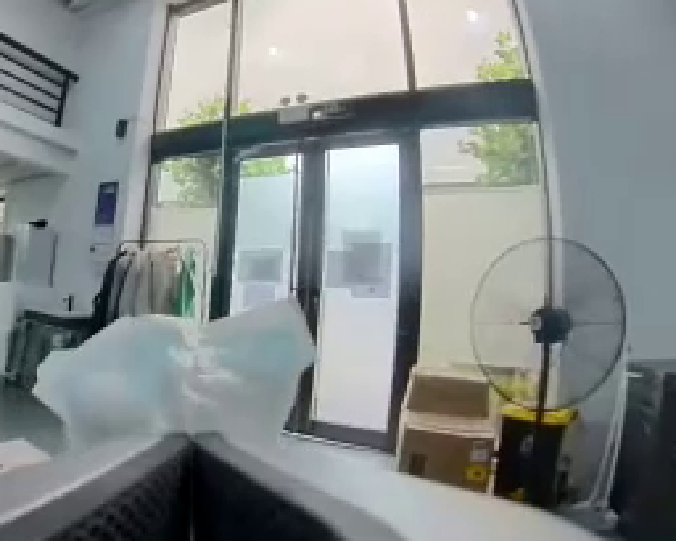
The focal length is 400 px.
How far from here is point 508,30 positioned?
10.394ft

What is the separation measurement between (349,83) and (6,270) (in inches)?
166.48

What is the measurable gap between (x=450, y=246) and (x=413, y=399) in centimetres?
118.1

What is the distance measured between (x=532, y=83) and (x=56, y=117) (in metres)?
5.015

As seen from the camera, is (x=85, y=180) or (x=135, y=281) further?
(x=85, y=180)

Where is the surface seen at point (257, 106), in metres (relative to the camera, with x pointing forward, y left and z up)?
(3.614, 0.711, 1.583)

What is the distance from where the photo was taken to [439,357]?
121.55 inches

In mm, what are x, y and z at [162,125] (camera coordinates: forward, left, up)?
(3847, 1838, 1603)

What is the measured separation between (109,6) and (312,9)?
2.793 meters

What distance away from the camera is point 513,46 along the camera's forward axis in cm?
315.2

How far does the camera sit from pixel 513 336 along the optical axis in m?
2.557

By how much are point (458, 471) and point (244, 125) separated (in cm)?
320.7

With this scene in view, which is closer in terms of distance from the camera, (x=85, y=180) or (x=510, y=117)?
(x=510, y=117)

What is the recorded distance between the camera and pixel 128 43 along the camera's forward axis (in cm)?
374.3

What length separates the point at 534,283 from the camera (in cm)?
259.0

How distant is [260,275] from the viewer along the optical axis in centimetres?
347.0

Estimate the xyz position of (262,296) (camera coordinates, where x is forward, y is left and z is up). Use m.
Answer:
(3.448, 0.639, -0.236)

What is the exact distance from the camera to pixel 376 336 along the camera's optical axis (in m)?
3.203

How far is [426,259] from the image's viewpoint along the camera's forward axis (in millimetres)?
3181

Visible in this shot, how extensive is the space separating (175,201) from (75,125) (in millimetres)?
1811
